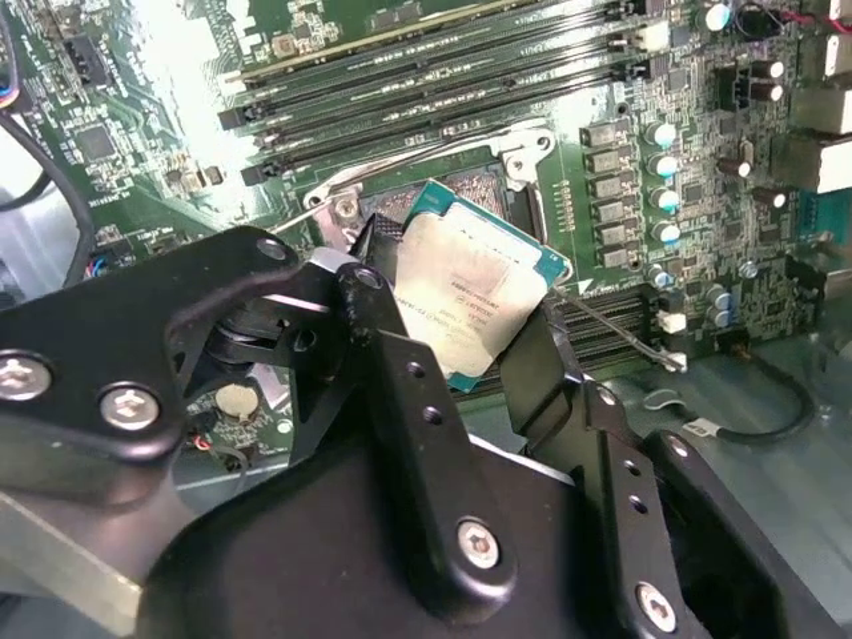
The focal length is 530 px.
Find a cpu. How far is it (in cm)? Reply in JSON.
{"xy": [473, 294], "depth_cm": 14.7}
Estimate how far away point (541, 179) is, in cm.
21.5
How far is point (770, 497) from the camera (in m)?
0.18
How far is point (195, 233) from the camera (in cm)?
22.1
